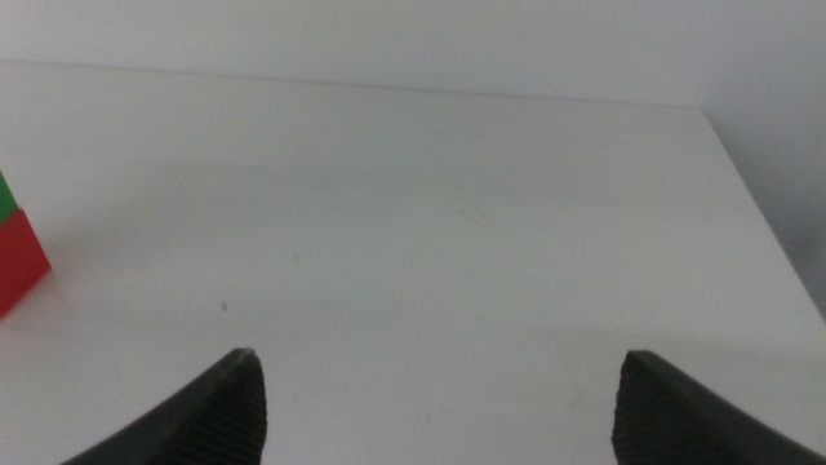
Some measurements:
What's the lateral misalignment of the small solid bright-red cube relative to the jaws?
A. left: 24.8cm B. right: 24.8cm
A
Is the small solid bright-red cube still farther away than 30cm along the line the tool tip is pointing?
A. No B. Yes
A
